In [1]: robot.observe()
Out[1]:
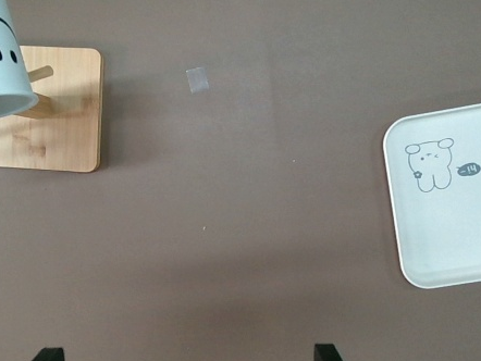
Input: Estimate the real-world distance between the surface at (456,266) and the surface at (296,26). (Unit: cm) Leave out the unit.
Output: 36.7
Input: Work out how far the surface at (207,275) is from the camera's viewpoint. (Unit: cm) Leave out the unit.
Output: 55.5
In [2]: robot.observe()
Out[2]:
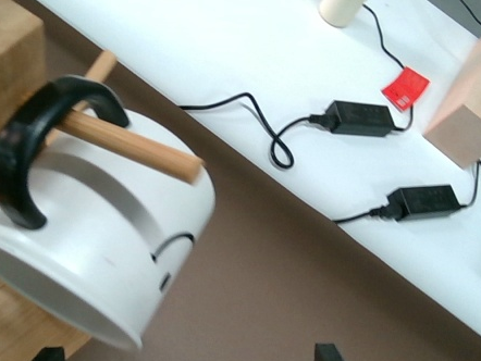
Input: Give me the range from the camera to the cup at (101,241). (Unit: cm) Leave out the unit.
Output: 15.9
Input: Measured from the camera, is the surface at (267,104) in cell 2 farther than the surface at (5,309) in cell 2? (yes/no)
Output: yes
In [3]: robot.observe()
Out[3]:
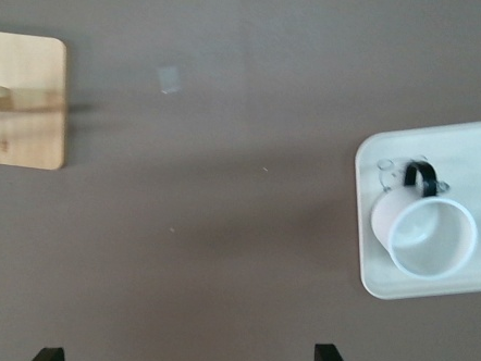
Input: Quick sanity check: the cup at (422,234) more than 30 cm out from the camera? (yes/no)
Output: yes
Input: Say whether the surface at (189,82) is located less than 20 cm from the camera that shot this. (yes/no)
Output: no
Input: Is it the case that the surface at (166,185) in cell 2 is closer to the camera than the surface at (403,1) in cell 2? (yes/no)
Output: yes
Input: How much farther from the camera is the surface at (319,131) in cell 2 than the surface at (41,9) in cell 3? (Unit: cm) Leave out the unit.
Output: 18.3
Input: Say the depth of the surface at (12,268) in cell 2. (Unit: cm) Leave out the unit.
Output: 17.2
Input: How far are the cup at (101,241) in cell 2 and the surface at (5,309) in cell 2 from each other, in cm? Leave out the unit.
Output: 29.2
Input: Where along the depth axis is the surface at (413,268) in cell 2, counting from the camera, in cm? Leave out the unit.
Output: 62.1
